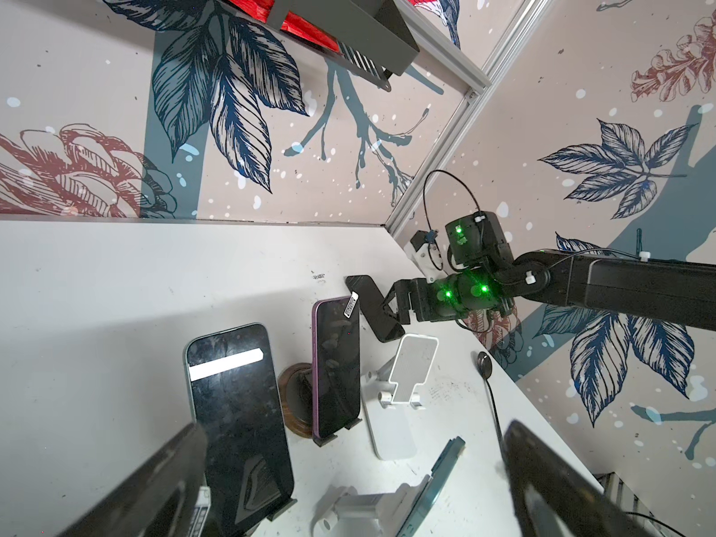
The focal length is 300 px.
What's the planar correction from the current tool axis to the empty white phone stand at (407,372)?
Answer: Right by 80 mm; down by 225 mm.
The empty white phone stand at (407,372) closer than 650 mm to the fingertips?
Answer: Yep.
